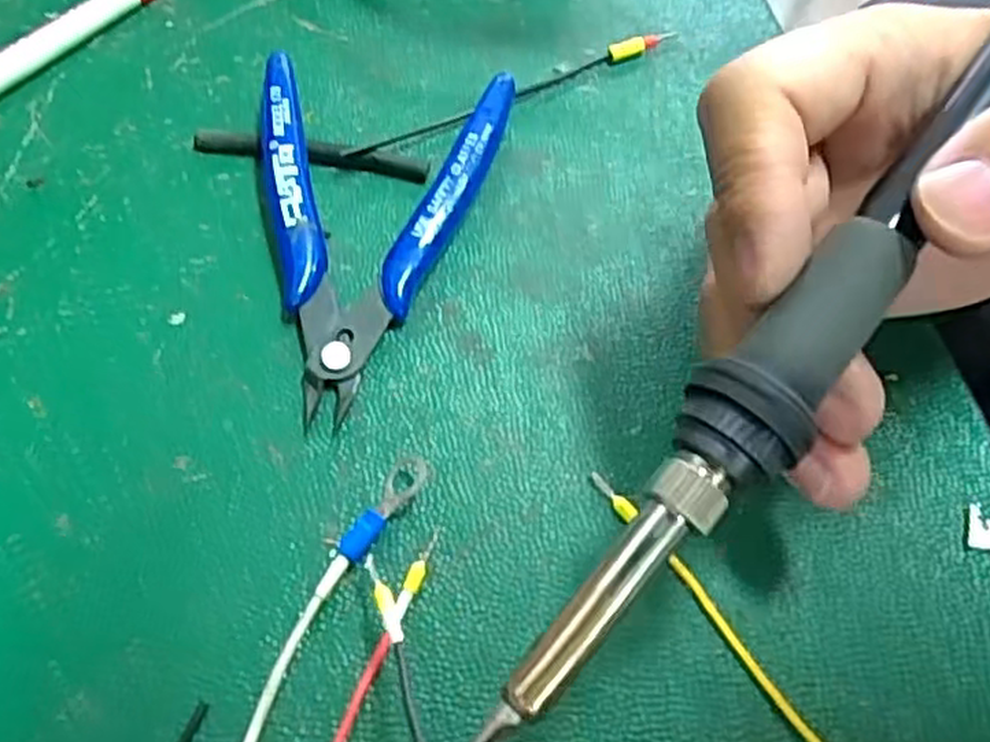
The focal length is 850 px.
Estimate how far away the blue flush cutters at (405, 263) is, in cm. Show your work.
Edge pixels: (509, 76), (307, 429)
Real size ≈ 11.5 cm
Size in pixels = √((509 - 307)² + (429 - 76)²) = 407 px
Depth = focal length × real size / size in pixels = 850 × 11.5 / 407 = 24.0 cm
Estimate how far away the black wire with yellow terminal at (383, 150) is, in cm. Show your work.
Edge pixels: (193, 144), (670, 37)
Real size ≈ 15.6 cm
Size in pixels = √((670 - 193)² + (144 - 37)²) = 489 px
Depth = focal length × real size / size in pixels = 850 × 15.6 / 489 = 27.1 cm
